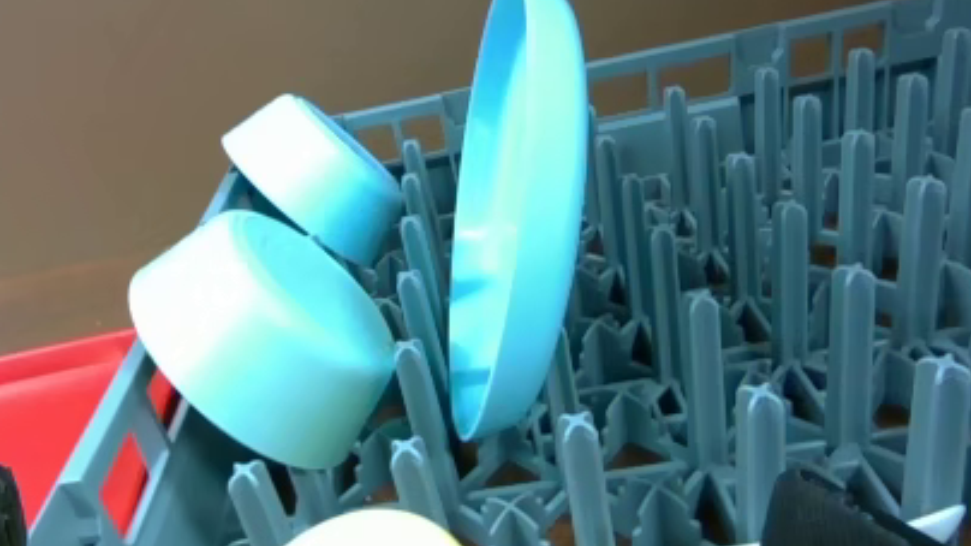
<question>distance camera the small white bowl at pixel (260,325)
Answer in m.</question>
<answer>0.284 m from the camera.</answer>
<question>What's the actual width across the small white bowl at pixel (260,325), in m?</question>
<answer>About 0.103 m across.</answer>
